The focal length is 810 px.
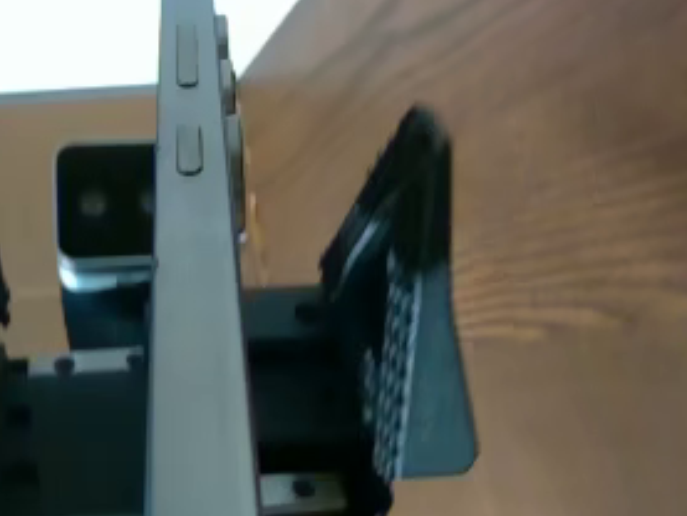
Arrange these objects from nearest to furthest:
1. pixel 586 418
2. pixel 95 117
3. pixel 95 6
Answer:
pixel 586 418, pixel 95 6, pixel 95 117

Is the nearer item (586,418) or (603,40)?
(603,40)

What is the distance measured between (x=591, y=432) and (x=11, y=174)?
2.060 ft

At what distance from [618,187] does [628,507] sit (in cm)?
17.7

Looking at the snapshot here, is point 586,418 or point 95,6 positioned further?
point 95,6

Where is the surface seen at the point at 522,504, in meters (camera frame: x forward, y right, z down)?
(0.556, 0.117, 0.166)

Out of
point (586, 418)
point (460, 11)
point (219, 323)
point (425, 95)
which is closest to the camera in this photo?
point (219, 323)

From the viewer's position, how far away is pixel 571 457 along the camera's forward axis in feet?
1.681

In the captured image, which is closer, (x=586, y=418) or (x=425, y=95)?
(x=586, y=418)

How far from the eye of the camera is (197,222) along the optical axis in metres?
0.108

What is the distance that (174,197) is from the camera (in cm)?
11.1

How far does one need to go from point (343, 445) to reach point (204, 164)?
0.109 metres

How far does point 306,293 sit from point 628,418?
1.010 ft

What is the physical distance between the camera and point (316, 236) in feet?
2.633

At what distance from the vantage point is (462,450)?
0.177 meters

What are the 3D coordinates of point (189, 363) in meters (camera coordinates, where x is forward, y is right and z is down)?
(0.091, -0.018, 0.012)

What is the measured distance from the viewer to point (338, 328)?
213 mm

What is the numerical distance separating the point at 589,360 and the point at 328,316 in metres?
0.315

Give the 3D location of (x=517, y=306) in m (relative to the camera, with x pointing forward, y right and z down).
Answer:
(0.545, 0.108, 0.032)

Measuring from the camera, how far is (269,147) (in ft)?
2.930

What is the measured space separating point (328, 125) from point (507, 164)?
25.2cm

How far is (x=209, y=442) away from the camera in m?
0.084

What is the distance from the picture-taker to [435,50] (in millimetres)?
602
